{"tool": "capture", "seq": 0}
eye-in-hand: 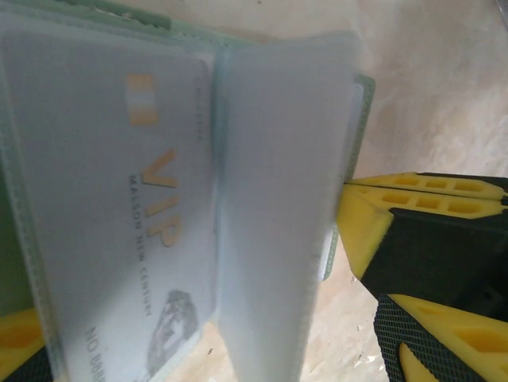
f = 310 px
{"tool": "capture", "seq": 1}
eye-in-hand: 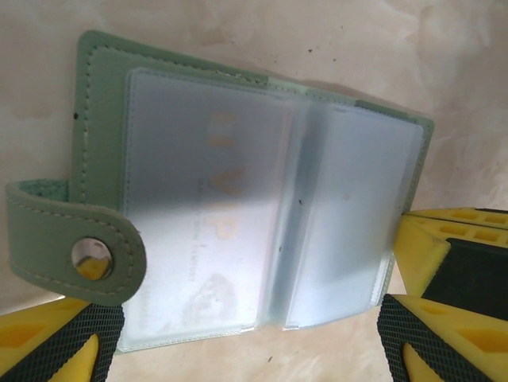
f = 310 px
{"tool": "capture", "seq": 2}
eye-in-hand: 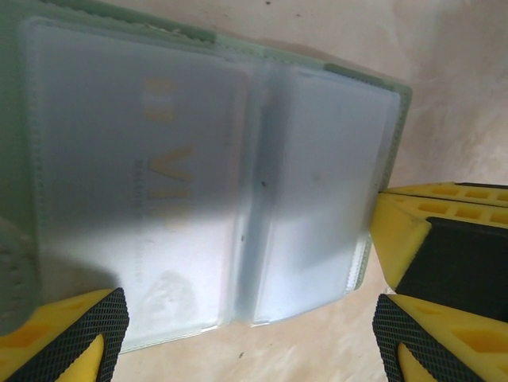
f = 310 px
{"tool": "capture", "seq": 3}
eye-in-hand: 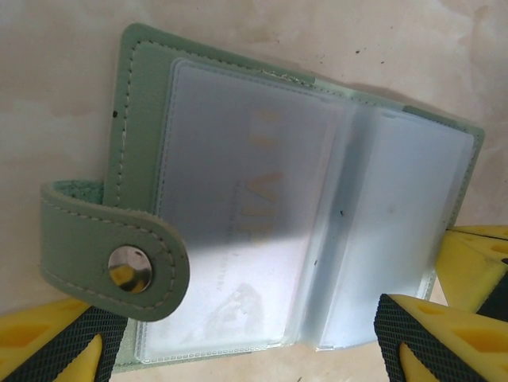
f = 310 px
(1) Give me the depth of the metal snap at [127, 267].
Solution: Around 62 mm.
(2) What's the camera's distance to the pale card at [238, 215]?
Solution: Somewhere near 103 mm.
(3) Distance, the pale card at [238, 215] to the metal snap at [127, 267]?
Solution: 47 mm
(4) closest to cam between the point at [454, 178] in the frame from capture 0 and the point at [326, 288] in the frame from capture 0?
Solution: I'd say the point at [454, 178] in the frame from capture 0.
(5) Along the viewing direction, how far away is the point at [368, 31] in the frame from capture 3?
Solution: About 109 mm from the camera.
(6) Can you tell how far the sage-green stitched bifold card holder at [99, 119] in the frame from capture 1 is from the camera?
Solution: That's 89 mm.
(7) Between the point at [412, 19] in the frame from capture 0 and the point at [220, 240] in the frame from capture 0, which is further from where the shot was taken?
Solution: Probably the point at [412, 19] in the frame from capture 0.
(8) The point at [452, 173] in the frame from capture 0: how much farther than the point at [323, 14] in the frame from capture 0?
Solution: Something like 122 mm.
